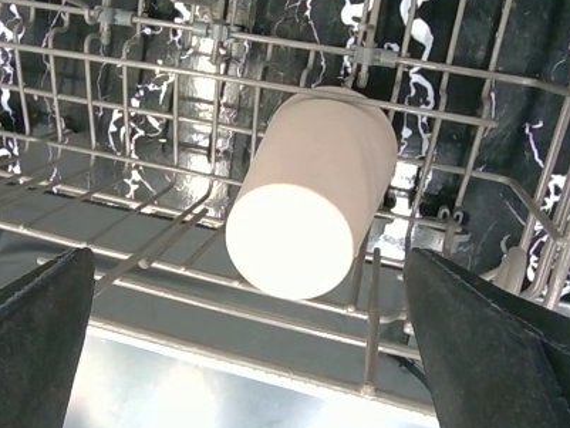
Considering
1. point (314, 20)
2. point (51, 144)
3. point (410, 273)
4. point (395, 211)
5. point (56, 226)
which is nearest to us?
point (410, 273)

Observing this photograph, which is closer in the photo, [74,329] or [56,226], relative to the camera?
[74,329]

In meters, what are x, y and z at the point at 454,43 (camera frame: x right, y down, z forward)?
(0.113, -0.114, 0.372)

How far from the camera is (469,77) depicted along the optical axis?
0.383 meters

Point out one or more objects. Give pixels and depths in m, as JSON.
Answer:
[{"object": "cream cup", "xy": [313, 191], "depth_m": 0.245}]

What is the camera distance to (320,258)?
25.4 centimetres

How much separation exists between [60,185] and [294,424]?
0.957ft

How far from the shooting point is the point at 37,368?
10.9cm

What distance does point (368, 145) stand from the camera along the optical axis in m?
0.309

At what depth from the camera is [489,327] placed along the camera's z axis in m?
0.100

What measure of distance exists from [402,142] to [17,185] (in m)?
0.323

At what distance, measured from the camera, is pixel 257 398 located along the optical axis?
49.5cm

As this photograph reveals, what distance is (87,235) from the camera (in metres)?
0.484

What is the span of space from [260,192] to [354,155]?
0.209 ft

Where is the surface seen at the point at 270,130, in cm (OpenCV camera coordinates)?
(-0.9, -4.9, 32.1)

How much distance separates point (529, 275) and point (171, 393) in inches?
12.71

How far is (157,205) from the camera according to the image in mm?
459

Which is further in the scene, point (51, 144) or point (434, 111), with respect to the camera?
point (51, 144)
